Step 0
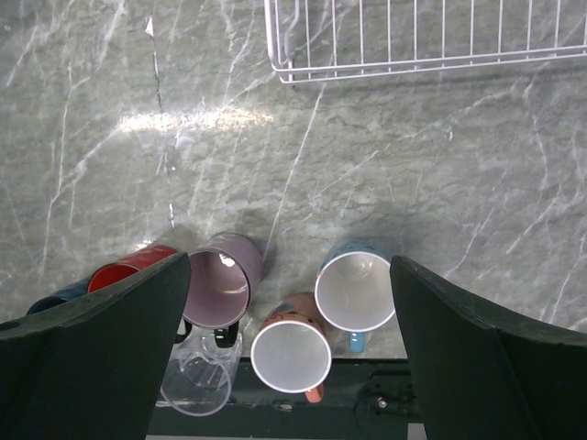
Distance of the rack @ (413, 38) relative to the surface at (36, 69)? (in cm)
44.7 centimeters.
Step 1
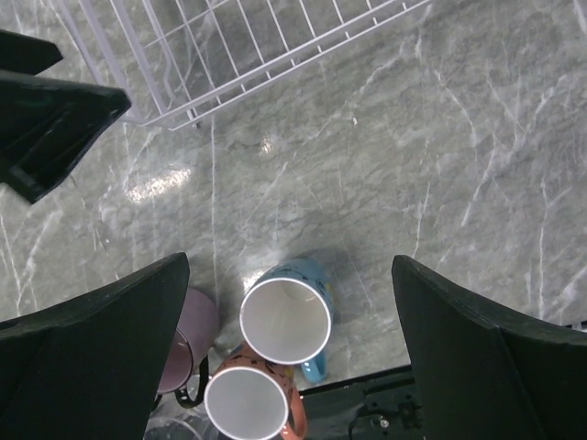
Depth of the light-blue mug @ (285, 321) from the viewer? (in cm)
36.7 centimeters.
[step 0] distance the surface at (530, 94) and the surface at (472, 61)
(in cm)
7.4 centimeters.
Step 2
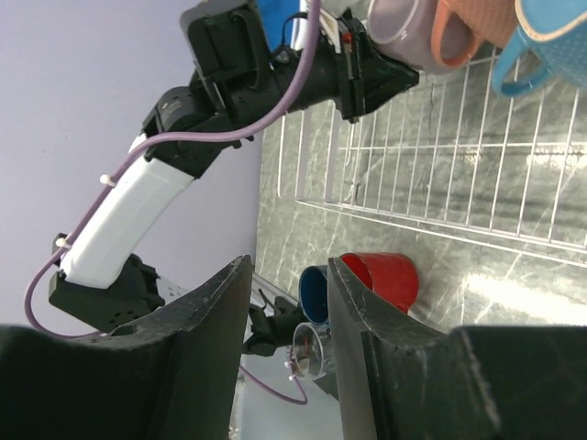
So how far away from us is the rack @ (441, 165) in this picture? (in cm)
45.0 centimeters.
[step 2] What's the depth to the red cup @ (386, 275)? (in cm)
44.9 centimeters.
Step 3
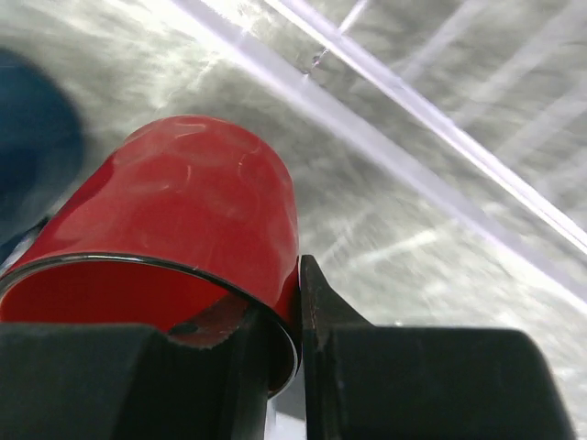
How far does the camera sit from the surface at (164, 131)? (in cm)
13.9 centimeters.
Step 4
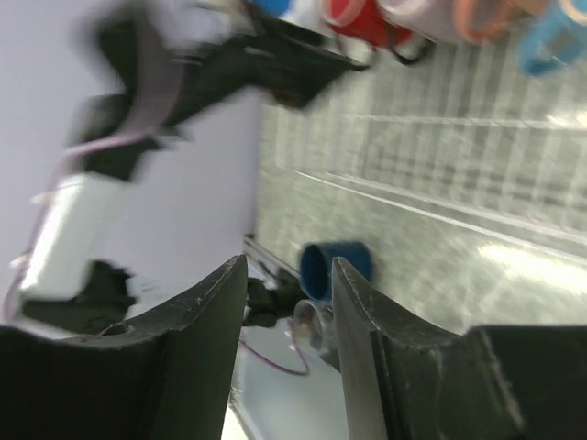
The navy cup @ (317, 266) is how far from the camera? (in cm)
58.5 centimeters.
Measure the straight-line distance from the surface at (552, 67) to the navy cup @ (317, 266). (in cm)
40.8 centimeters.
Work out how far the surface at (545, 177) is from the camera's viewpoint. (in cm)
34.1 centimeters.
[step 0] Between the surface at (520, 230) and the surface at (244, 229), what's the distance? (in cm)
32.9 centimeters.
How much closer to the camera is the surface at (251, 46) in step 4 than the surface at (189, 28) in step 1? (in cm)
5.9 centimeters.
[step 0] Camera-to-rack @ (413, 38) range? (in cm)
39.1 centimeters.
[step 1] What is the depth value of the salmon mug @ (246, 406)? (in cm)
36.0 centimeters.
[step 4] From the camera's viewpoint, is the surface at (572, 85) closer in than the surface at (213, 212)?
Yes.
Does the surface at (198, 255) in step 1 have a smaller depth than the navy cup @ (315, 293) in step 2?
Yes.
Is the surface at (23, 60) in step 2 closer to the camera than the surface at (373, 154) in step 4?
No.
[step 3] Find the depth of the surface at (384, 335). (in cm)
3.3 centimeters.
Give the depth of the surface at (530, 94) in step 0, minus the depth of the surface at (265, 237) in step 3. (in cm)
28.0 centimeters.
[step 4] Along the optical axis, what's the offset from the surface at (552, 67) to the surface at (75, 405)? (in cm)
-21.1 centimeters.
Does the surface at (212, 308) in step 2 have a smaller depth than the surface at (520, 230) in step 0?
Yes.
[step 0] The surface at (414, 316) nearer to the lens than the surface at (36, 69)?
Yes.
